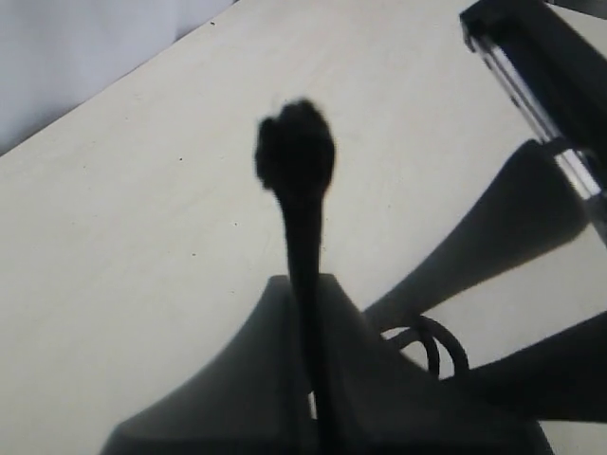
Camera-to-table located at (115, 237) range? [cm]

35.3 cm

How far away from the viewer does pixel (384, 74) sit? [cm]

57.0 cm

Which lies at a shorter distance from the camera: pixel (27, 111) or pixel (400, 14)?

pixel (27, 111)

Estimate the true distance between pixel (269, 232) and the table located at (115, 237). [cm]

11.6 cm

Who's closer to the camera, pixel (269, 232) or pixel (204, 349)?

pixel (204, 349)

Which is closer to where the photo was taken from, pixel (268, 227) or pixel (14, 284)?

pixel (14, 284)

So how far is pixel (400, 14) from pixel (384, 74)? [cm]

18.5 cm

